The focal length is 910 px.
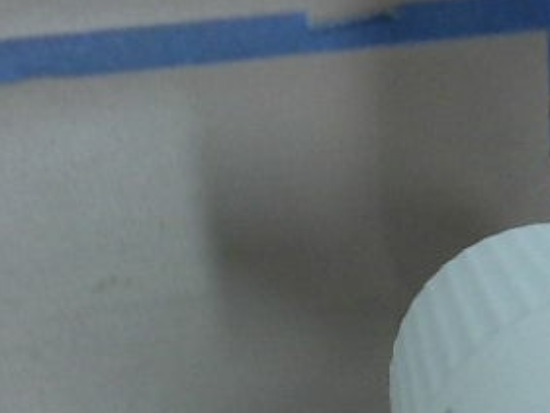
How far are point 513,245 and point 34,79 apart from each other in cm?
11.9

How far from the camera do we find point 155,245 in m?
0.229

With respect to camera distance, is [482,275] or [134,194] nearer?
[482,275]

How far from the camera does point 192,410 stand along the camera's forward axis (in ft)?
0.780

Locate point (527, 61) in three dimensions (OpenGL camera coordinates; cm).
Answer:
(6.3, 3.6, -22.3)

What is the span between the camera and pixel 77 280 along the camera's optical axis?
0.754 ft

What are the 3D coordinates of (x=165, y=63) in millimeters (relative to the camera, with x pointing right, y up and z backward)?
(-26, 34, -220)

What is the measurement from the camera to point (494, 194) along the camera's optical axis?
23.0 cm

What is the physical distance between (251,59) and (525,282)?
9.4 cm

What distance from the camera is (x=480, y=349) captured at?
147 mm

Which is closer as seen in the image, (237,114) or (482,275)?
(482,275)

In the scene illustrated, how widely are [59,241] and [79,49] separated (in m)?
0.047

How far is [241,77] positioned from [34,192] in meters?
0.057

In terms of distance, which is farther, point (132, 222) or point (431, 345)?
point (132, 222)

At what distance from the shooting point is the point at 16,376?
234 millimetres

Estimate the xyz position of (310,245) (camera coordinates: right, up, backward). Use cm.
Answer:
(0.9, -1.0, -23.1)

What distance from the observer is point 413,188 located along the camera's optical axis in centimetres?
22.9

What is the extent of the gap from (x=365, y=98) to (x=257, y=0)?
35 millimetres

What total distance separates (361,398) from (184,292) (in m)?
0.055

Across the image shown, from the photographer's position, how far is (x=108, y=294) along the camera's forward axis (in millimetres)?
231

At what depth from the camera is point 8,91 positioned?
0.220 m
